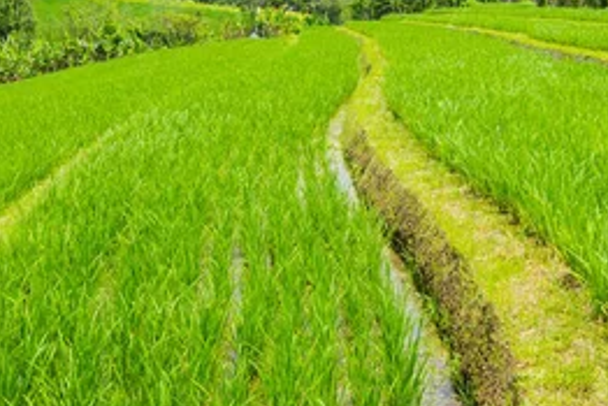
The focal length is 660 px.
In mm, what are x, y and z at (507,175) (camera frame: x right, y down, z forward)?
(1130, -154, 3542)

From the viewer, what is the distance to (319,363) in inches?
86.4

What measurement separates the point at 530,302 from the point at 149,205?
271cm

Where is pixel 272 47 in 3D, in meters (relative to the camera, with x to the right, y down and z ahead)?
(-1.08, -5.89, 24.94)

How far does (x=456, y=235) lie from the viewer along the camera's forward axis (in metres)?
3.40

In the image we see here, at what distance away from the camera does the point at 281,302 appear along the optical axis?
269 centimetres

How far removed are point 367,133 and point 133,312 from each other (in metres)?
4.08

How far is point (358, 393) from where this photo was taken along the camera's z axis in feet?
7.11

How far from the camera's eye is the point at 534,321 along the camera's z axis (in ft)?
7.89

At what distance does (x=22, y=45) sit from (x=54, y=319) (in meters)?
27.5

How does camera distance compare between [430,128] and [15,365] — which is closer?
[15,365]

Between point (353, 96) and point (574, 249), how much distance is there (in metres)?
7.71

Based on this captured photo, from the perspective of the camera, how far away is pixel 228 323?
9.64 feet

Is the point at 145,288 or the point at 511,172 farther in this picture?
the point at 511,172

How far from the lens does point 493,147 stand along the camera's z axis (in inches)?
167

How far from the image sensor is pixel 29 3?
31.5 metres

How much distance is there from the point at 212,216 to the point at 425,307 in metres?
1.63

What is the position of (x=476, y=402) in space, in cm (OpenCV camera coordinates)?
(64, 72, 241)

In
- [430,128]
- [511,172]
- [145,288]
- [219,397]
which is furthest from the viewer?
[430,128]

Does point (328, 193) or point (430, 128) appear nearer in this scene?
point (328, 193)

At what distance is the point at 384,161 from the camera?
17.3ft

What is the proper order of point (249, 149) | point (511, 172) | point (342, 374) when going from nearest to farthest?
1. point (342, 374)
2. point (511, 172)
3. point (249, 149)

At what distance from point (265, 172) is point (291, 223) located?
1.54 meters
